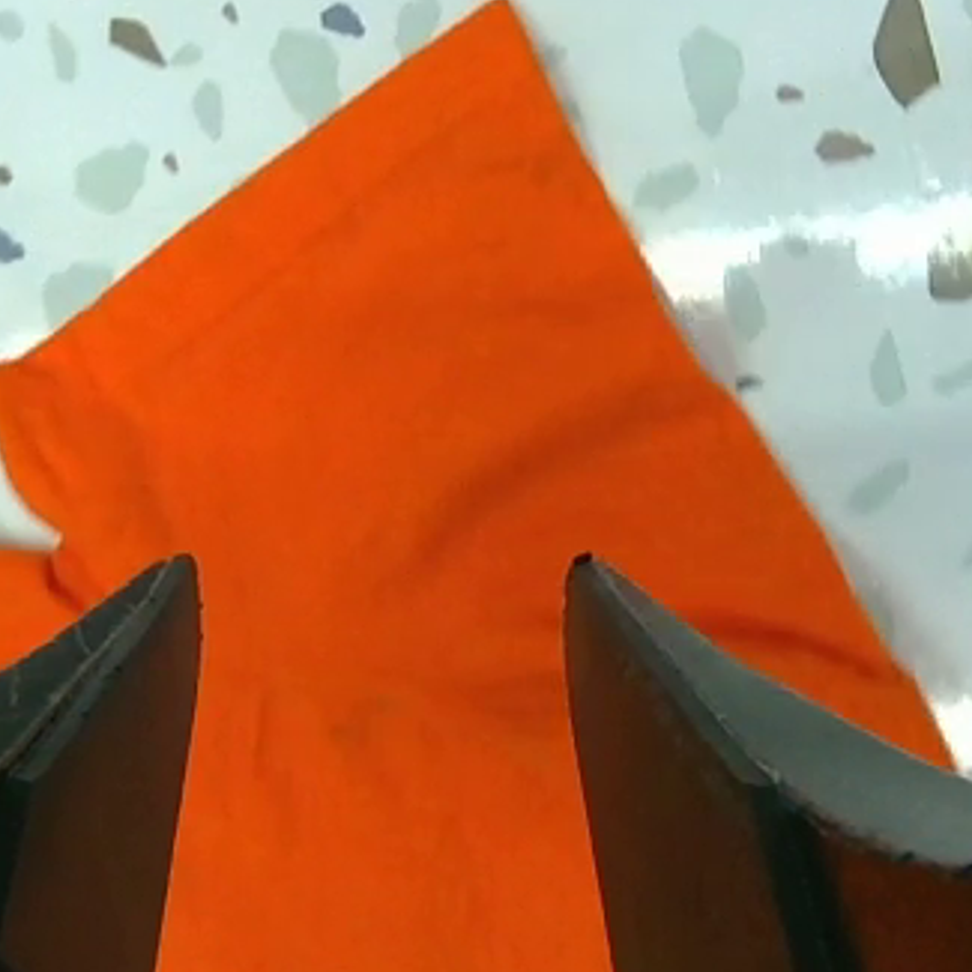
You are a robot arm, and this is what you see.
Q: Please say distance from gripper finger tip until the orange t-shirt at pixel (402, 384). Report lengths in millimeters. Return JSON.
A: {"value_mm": 132}
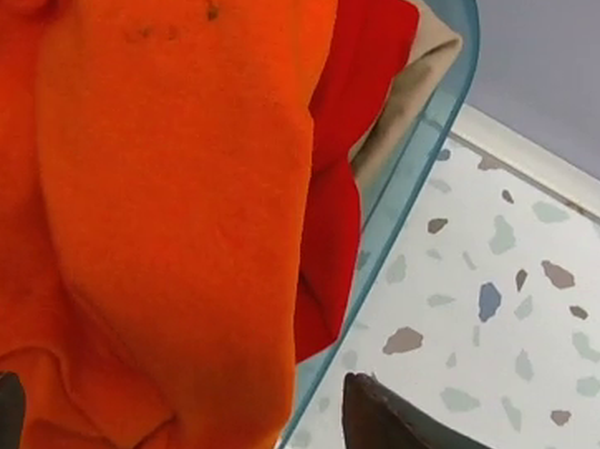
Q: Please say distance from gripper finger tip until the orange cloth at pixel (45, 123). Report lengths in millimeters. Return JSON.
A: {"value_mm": 92}
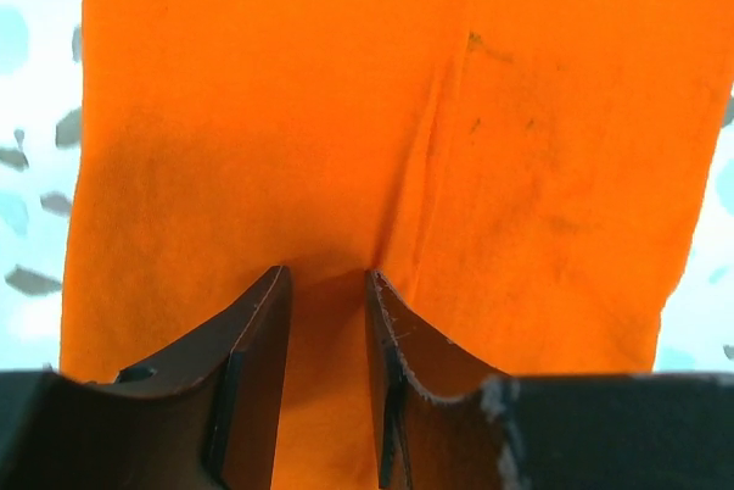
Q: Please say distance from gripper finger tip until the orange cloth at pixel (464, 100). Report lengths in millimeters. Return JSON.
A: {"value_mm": 71}
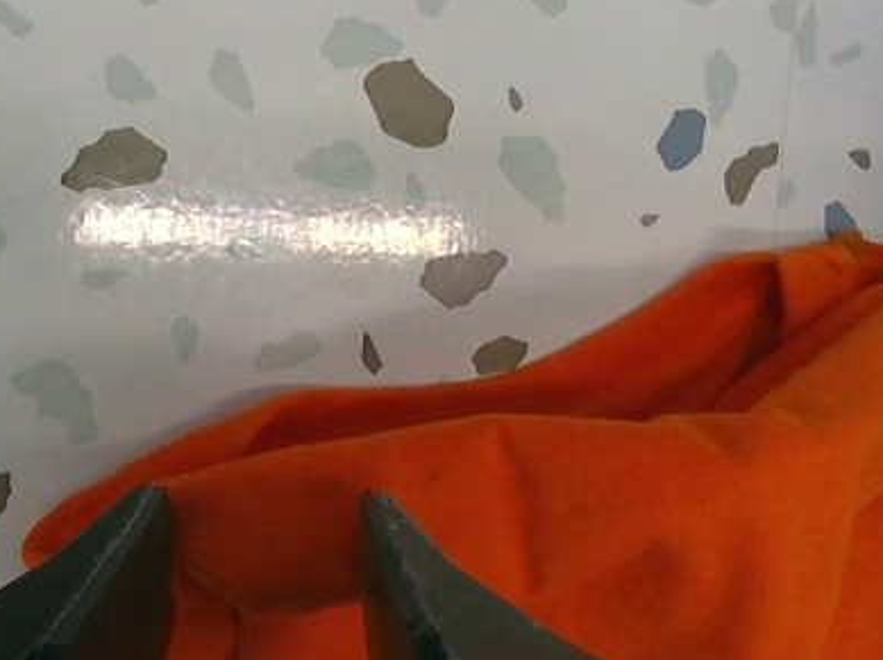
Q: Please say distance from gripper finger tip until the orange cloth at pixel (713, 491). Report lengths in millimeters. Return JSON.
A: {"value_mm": 77}
